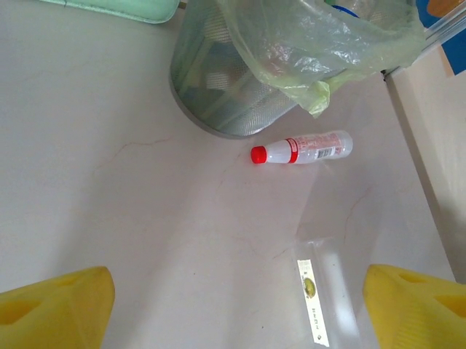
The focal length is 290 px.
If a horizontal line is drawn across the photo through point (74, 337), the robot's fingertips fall above it.
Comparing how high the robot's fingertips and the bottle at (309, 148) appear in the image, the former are lower.
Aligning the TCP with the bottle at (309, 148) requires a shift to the right.
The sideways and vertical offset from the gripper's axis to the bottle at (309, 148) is 5 inches to the right and 4 inches down.
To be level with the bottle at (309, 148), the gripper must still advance 16 inches.
